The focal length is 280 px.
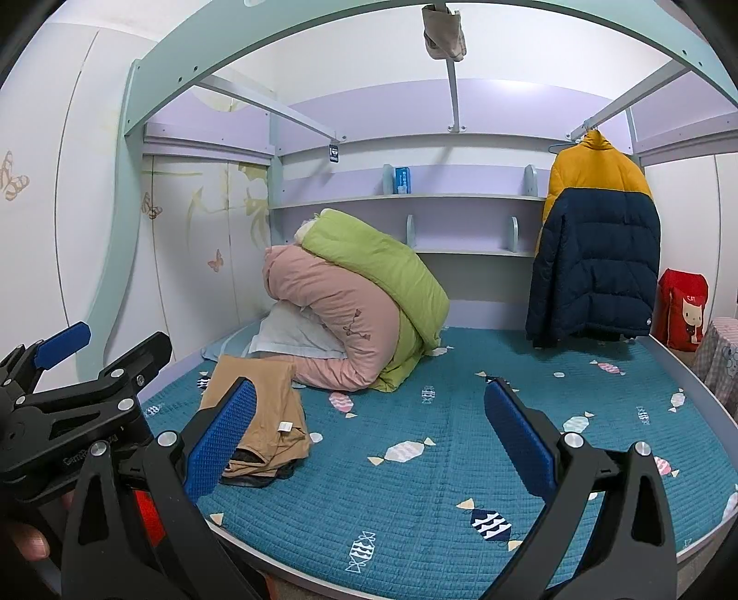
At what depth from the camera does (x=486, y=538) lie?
313 mm

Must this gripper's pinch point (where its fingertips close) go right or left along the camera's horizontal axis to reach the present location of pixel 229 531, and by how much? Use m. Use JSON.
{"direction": "left", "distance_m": 0.232}

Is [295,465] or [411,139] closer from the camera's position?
[295,465]

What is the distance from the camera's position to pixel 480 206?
1.203 m

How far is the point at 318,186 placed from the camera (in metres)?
1.467

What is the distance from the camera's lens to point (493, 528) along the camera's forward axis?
330 mm

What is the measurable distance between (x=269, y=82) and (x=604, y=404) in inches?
85.96

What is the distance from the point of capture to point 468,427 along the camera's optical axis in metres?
0.609

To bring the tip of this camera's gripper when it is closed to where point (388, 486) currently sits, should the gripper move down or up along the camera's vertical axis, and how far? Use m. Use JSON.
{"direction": "down", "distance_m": 0.288}

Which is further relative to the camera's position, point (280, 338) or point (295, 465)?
point (280, 338)

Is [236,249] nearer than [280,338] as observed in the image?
No

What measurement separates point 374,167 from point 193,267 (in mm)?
991

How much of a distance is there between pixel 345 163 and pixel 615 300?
142.4cm

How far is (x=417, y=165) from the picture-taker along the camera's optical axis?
50.03 inches

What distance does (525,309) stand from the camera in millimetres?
1269

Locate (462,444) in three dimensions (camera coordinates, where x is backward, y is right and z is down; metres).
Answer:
(-0.555, 0.204, 0.293)

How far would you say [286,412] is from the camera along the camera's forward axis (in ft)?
2.015

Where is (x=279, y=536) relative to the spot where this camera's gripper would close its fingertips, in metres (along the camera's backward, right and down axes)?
(-0.212, -0.143, 0.325)

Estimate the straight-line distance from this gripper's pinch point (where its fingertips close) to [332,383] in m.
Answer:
0.717

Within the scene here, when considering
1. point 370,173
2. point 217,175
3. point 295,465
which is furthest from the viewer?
point 370,173

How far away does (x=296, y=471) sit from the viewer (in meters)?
0.498

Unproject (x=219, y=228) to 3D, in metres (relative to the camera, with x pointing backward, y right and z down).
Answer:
(-1.183, -0.691, -0.377)

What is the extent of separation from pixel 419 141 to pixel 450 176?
240 millimetres

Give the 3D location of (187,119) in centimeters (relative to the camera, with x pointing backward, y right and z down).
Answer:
(-85.2, -76.6, -80.7)

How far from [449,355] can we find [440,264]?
0.533 meters

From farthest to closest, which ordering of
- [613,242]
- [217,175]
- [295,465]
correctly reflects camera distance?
[217,175], [613,242], [295,465]

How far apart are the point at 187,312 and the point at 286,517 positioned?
0.976 meters
